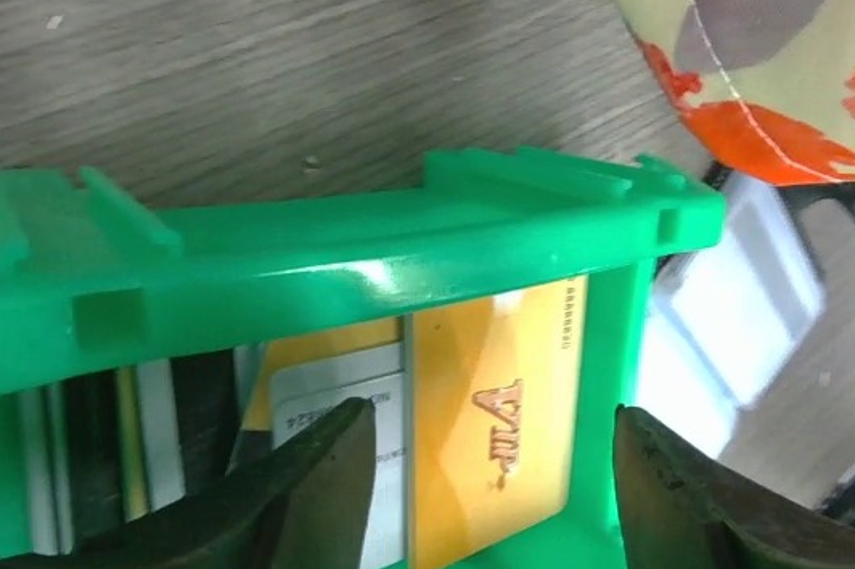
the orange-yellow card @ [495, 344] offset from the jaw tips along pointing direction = 24 millimeters
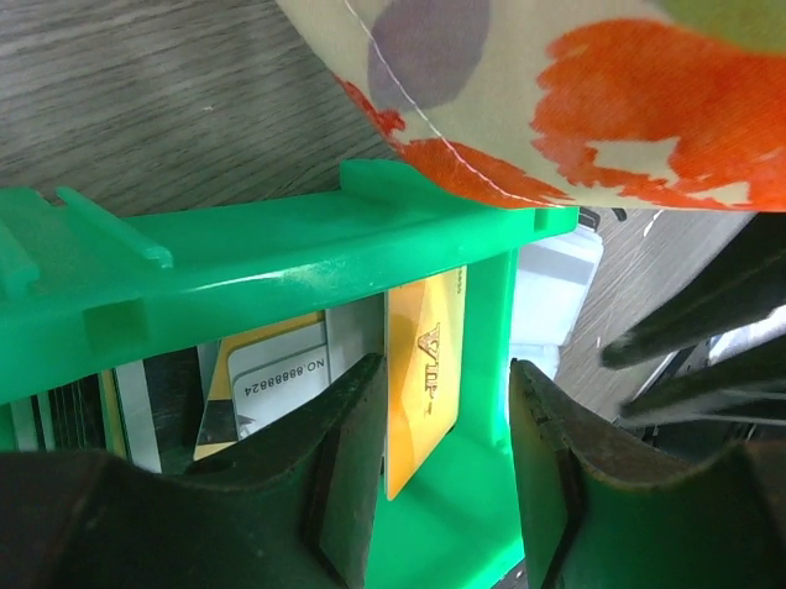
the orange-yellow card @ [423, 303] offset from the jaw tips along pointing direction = 21 millimeters
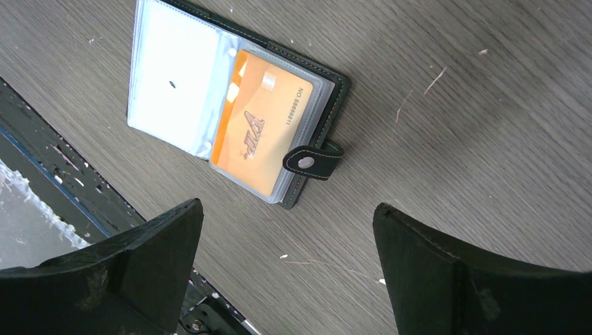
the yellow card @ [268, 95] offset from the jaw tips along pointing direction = 74 millimeters
